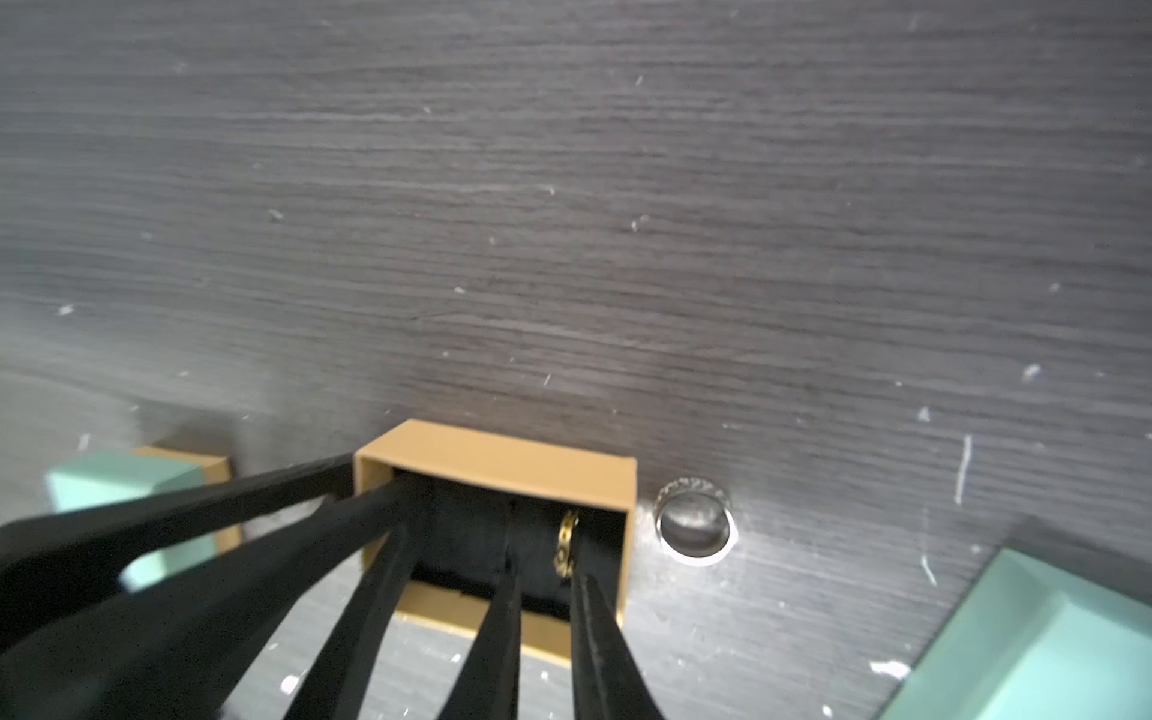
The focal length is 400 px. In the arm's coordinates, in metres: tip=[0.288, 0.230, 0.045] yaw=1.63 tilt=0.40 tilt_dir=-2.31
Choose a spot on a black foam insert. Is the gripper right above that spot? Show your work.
Black foam insert: at (473, 536)
Where the gripper would land: (589, 517)
Offset right in the image ≈ -0.033 m
Offset up in the image ≈ -0.004 m
Image right, in the arm's axes = (cos(yaw), sin(yaw)) = (cos(1.63), sin(1.63)) = (-0.059, 0.998)
Image up, in the arm's axes = (-sin(yaw), cos(yaw)) = (-0.998, -0.059)
Move = offset right × image right + offset up × image up = -0.033 × (-0.059, 0.998) + (-0.004) × (-0.998, -0.059) = (0.006, -0.033) m
New position = tip + move = (0.288, 0.230) + (0.006, -0.033) = (0.294, 0.197) m
Distance to move = √(0.006² + (-0.033)²) = 0.034 m
Lined up (within 0.02 m)? 0.034 ≥ 0.02, so no
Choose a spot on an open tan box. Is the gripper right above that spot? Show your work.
Open tan box: at (498, 452)
Where the gripper would land: (589, 517)
Offset right in the image ≈ -0.025 m
Offset up in the image ≈ 0.023 m
Image right, in the arm's axes = (cos(yaw), sin(yaw)) = (cos(1.63), sin(1.63)) = (-0.059, 0.998)
Image up, in the arm's axes = (-sin(yaw), cos(yaw)) = (-0.998, -0.059)
Move = offset right × image right + offset up × image up = -0.025 × (-0.059, 0.998) + 0.023 × (-0.998, -0.059) = (-0.021, -0.026) m
New position = tip + move = (0.288, 0.230) + (-0.021, -0.026) = (0.267, 0.204) m
Distance to move = √((-0.021)² + (-0.026)²) = 0.033 m
Lined up (within 0.02 m)? 0.033 ≥ 0.02, so no
